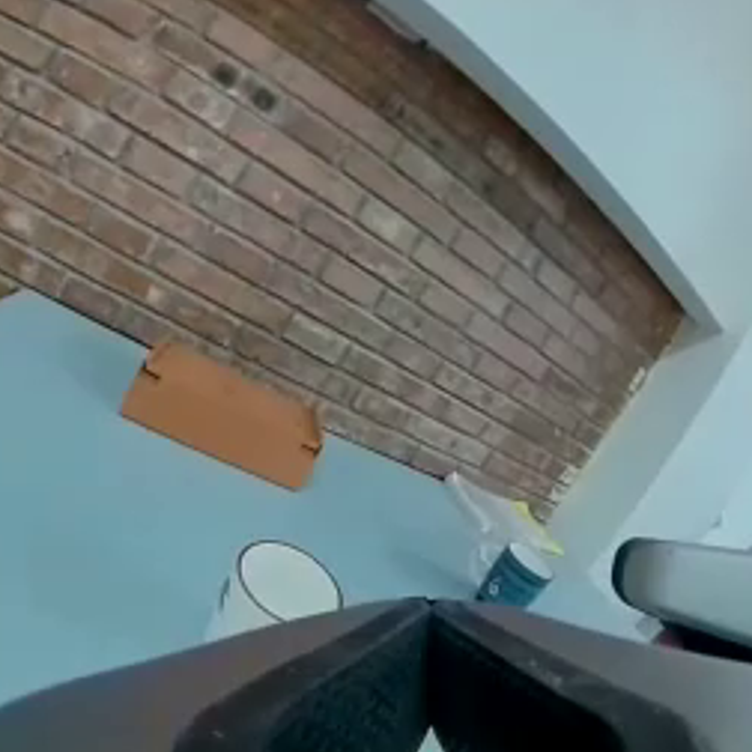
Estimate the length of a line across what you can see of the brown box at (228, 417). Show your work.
Actual size: about 23.5 cm
Opposite edges: (137, 373), (314, 459)
Apparent size = sqrt((314 - 137)^2 + (459 - 373)^2) = 197 px
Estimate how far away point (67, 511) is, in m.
0.310
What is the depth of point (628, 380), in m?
1.076
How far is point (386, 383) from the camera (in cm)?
84.7
